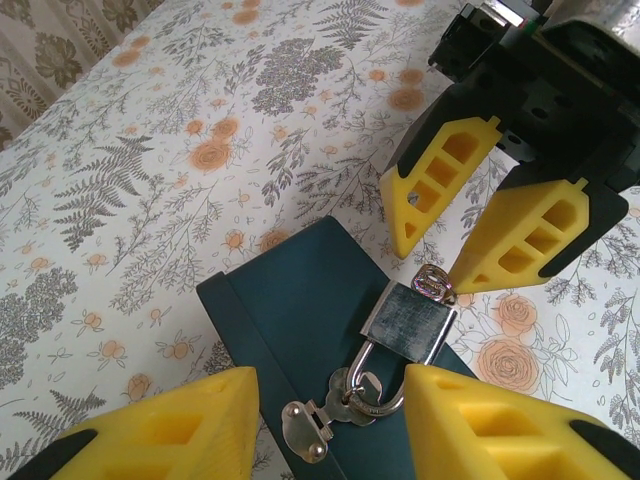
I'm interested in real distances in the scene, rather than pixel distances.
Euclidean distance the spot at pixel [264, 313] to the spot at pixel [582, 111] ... 145 mm
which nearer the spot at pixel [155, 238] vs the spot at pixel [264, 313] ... The spot at pixel [264, 313]
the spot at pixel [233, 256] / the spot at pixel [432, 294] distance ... 223 mm
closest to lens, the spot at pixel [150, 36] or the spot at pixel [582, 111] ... The spot at pixel [582, 111]
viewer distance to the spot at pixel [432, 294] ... 158 mm
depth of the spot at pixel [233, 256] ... 343 mm
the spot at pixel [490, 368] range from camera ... 265 mm
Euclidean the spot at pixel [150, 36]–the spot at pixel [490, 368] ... 627 mm
